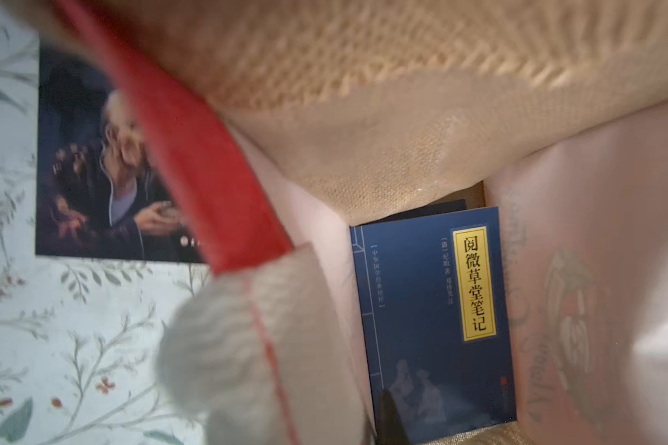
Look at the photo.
Q1. Considering only straight-line distance, is the navy book more than 5 centimetres from the gripper's fingertips? Return a boolean.
A1. True

Q2. In the photo, does the yellow label need to be moved right or left to come in line with the stationary gripper?
A2. Left.

